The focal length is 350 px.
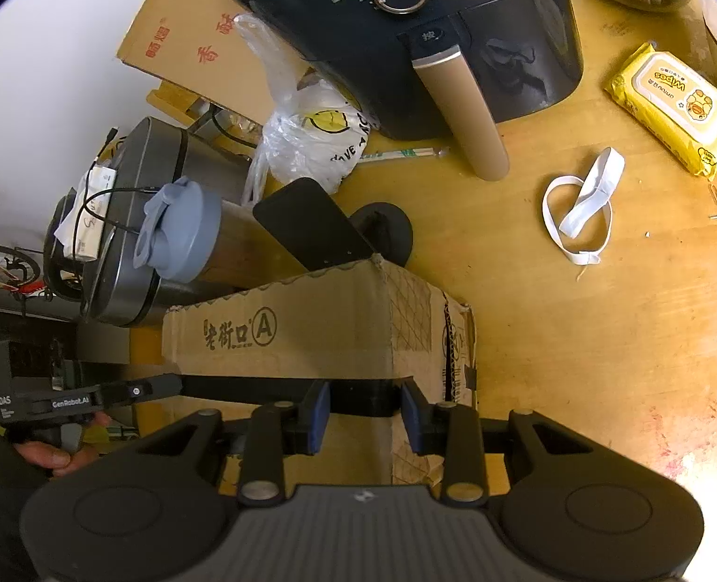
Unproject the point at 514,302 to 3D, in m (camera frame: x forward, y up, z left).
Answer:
(0.275, -0.008, -0.132)

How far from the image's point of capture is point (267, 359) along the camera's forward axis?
0.163 meters

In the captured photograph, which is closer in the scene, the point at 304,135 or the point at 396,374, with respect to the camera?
the point at 396,374

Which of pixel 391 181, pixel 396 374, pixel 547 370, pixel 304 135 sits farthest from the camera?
pixel 391 181

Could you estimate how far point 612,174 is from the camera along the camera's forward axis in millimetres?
214

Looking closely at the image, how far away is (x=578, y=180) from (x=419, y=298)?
0.203 meters

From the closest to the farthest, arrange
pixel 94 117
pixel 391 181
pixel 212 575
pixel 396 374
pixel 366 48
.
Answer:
pixel 212 575, pixel 396 374, pixel 366 48, pixel 391 181, pixel 94 117

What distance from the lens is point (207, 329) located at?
198mm

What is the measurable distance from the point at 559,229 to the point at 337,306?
0.690 feet

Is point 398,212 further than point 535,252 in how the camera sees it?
Yes

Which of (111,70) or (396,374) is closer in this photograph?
(396,374)

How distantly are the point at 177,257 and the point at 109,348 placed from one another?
287.7 cm

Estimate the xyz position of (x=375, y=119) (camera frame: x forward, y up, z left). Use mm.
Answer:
(331, 178, -17)

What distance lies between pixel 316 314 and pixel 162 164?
1.007 ft

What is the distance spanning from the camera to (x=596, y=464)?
0.055m

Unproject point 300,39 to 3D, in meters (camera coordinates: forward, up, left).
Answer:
(0.217, 0.197, 0.045)

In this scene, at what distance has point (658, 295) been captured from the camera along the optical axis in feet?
0.667

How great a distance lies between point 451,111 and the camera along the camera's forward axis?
0.687 ft

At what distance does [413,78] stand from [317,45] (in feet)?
0.272

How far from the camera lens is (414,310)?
15.5cm

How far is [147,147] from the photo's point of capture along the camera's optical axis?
312 millimetres

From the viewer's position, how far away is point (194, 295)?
0.376 metres
